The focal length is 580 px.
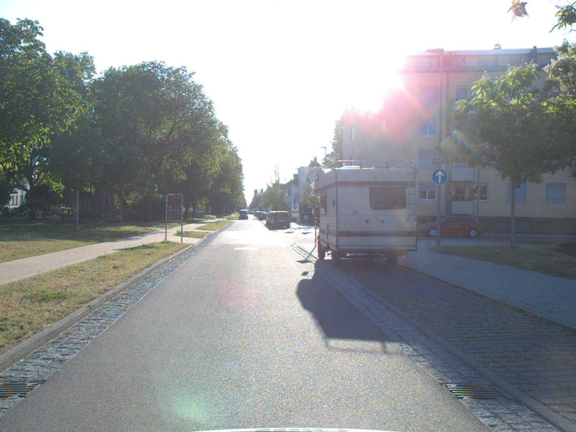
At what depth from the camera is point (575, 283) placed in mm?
11943

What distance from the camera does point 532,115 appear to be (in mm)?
17379

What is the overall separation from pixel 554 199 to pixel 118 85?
125 feet

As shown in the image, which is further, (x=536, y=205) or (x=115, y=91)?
(x=536, y=205)

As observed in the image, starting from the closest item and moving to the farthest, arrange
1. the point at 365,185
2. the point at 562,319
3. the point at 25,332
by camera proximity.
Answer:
the point at 25,332 < the point at 562,319 < the point at 365,185

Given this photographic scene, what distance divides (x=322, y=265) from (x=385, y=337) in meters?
9.52

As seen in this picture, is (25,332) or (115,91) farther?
(115,91)

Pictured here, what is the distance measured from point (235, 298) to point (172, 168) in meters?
44.4

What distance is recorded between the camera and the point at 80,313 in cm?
835

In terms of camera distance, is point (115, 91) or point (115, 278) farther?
point (115, 91)

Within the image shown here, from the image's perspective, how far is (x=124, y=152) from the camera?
127ft

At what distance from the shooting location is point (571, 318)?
27.7 feet

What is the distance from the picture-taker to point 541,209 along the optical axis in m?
51.7

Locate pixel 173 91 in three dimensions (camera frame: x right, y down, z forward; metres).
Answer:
(-9.08, -9.39, 45.66)

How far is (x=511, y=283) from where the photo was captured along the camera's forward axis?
479 inches

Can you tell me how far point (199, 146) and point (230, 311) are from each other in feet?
131

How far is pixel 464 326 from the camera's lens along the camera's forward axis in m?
8.12

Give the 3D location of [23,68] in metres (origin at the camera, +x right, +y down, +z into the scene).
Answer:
(-8.42, -4.48, 18.23)

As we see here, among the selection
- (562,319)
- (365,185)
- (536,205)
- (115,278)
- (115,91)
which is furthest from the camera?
(536,205)

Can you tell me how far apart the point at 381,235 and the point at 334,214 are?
1360 mm

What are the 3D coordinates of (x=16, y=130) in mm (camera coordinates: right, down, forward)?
(-8306, -2511, 17554)

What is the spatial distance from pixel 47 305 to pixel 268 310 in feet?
11.2

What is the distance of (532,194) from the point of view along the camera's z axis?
5180cm
